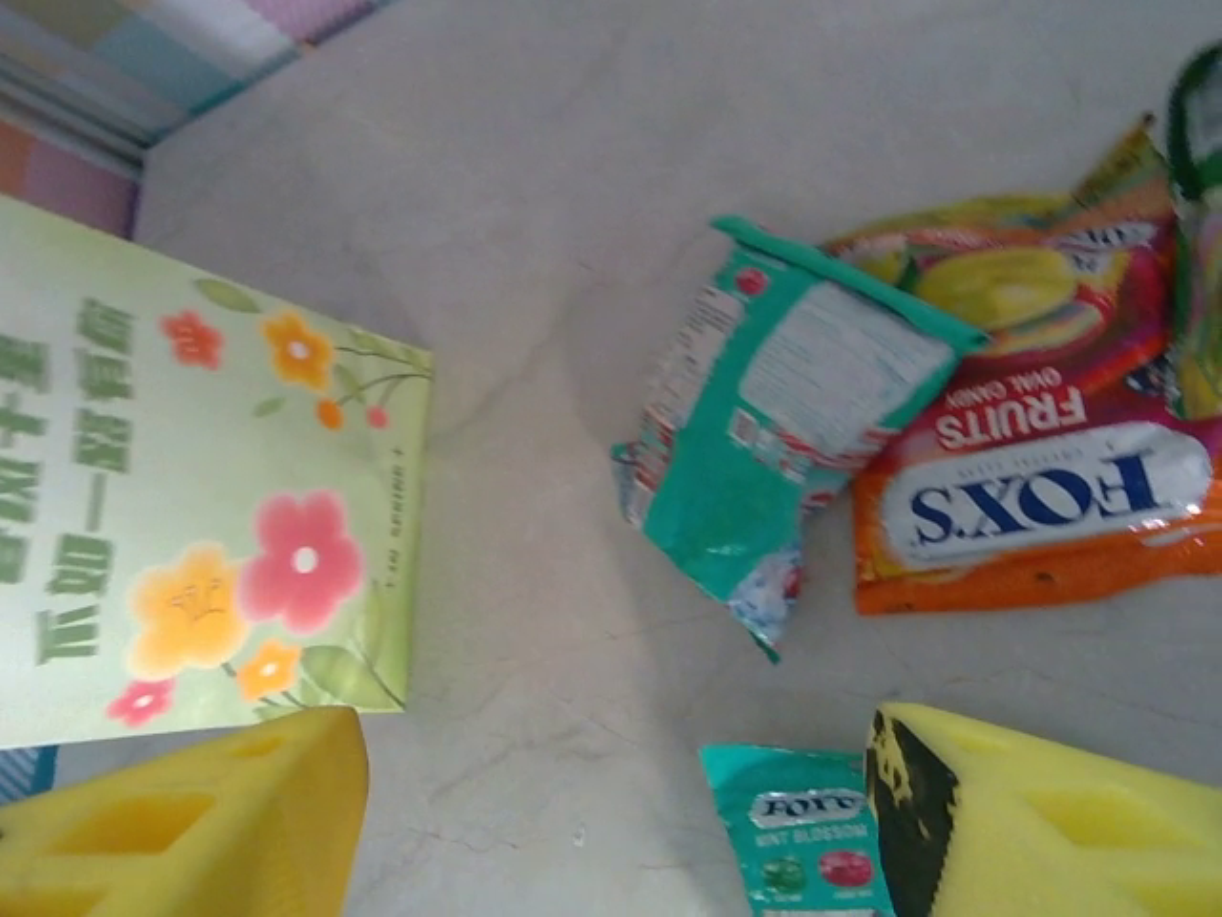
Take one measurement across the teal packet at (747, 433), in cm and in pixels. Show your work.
Real span: about 13.1 cm
Endpoints: (667, 554), (857, 270)
Span in the image = sqrt((857 - 667)^2 + (554 - 270)^2) = 342 px
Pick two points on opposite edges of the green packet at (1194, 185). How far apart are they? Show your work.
Real span: about 11.7 cm
Endpoints: (1194, 58), (1194, 419)
Span in the image = 419 - 58 = 361 px
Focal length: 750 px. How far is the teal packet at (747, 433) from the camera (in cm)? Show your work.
Distance = focal length * real span / span in the image = 750 * 13.1 / 342 = 28.7 cm
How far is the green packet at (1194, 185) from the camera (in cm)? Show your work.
Distance = focal length * real span / span in the image = 750 * 11.7 / 361 = 24.3 cm
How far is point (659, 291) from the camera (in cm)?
37.4
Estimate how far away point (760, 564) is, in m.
0.28
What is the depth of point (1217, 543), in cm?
22.8
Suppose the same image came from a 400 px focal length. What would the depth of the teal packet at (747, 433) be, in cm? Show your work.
Distance = focal length * real span / span in the image = 400 * 13.1 / 342 = 15.3 cm
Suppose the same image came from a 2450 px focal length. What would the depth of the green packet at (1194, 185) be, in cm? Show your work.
Distance = focal length * real span / span in the image = 2450 * 11.7 / 361 = 79.4 cm
